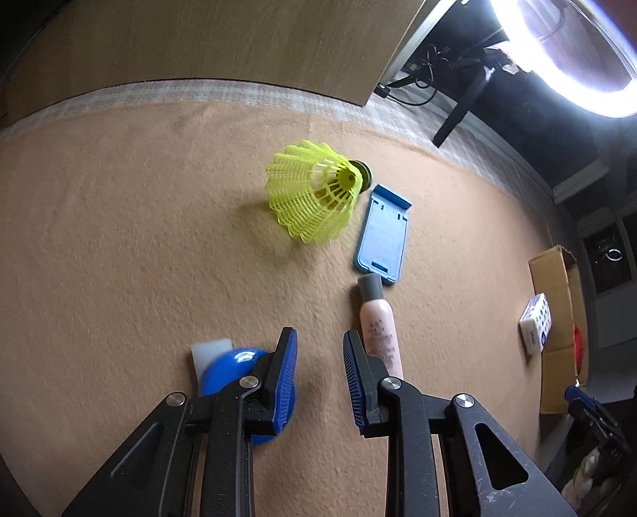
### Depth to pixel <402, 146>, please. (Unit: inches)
9.5

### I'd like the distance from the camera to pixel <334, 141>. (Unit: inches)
8.0

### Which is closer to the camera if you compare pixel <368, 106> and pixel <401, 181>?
pixel <401, 181>

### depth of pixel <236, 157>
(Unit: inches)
6.5

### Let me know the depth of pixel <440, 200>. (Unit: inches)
9.2

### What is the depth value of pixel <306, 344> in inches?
5.6

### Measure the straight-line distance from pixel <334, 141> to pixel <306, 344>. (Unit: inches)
6.9

